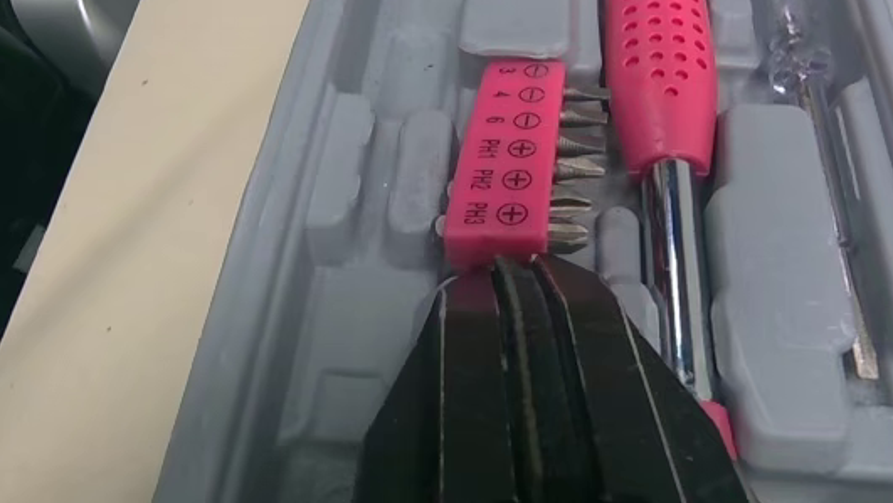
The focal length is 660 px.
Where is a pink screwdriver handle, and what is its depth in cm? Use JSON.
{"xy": [658, 19], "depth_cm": 13.2}
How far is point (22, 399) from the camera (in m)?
0.12
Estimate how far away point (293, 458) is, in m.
0.10
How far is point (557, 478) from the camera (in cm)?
5.7
